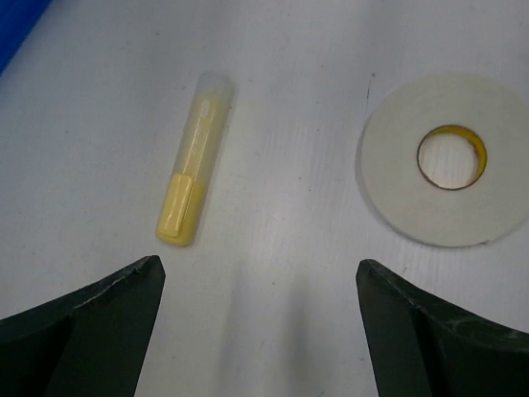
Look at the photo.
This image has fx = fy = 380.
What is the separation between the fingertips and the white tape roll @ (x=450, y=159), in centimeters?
15.8 cm.

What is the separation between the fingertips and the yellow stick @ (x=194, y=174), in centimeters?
11.4 cm.

